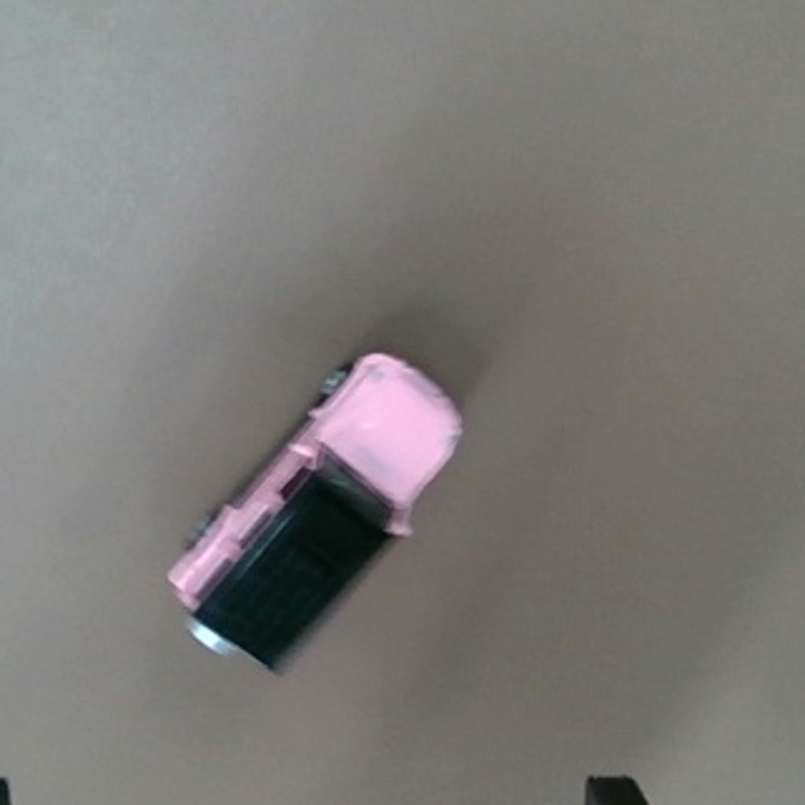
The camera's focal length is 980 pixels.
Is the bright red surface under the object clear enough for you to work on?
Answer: The surface is greyish-brown, not bright red.
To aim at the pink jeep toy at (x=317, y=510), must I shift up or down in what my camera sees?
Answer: up
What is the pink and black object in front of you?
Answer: It is a toy car that looks like a jeep.
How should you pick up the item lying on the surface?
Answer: Line your fingers up with its two long sides and close gently across its narrower width, as it may roll if nudged.
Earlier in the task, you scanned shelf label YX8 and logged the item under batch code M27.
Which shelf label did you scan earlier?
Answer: Shelf label YX8
